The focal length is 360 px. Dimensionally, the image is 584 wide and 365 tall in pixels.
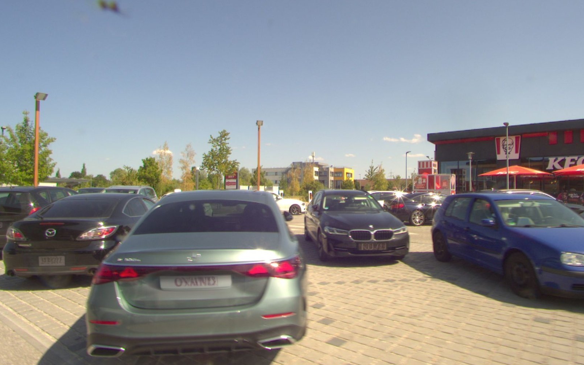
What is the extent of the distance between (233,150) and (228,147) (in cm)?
86

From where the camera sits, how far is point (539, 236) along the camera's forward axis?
491 centimetres

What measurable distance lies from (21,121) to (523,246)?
22119 millimetres

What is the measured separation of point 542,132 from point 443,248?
28.0 metres

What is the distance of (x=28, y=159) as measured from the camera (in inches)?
740

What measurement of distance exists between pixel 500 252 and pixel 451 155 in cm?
3099

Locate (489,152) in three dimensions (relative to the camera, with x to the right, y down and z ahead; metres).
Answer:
(17.79, -2.61, 31.76)

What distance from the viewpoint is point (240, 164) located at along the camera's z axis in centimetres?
2887

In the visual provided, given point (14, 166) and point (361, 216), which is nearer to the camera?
point (361, 216)

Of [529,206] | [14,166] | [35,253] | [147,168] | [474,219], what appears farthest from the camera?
[147,168]

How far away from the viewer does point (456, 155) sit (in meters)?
33.5

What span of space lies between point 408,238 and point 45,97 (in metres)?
19.1

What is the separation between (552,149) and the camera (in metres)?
28.8

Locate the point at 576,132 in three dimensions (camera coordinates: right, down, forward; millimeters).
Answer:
(22578, -3809, 27804)

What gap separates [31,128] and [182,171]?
40.7 m

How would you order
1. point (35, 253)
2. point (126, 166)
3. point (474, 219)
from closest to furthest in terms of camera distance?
1. point (35, 253)
2. point (474, 219)
3. point (126, 166)

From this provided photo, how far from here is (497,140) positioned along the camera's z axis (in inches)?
1230

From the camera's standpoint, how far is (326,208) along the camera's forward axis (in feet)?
28.2

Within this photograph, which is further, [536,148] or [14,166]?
[536,148]

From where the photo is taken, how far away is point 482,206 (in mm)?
6383

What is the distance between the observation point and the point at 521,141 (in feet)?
98.9

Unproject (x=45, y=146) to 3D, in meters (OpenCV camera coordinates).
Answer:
(-12.96, -1.84, 19.25)

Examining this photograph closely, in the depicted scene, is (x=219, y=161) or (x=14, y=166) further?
(x=219, y=161)
